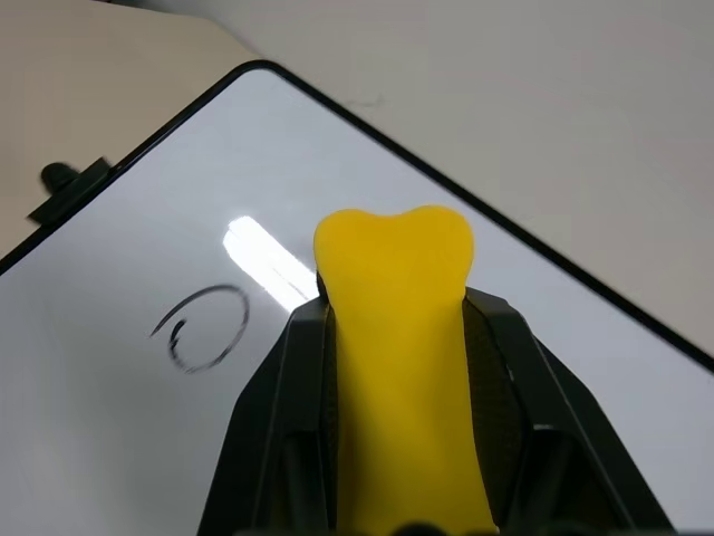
Give me the depth of the eraser at (399, 369). Report lengths in mm. 87 mm
Give me the depth of the surface at (404, 497). Report lengths in mm. 80 mm
Give me the depth of the surface at (326, 139). Report lengths in mm. 153 mm
Give me the depth of the surface at (466, 374). Report lengths in mm. 88 mm
